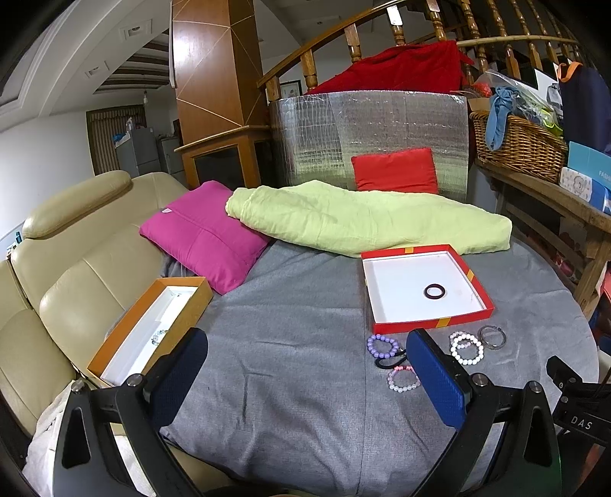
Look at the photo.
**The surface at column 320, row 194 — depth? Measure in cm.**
84.2 cm

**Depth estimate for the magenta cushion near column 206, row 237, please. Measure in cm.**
62.4 cm

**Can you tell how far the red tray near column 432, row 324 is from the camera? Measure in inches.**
14.9 in

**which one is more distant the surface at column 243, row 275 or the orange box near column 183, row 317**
the surface at column 243, row 275

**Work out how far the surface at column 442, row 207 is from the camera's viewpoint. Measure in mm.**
653 mm

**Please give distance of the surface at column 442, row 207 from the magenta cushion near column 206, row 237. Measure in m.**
0.734 m

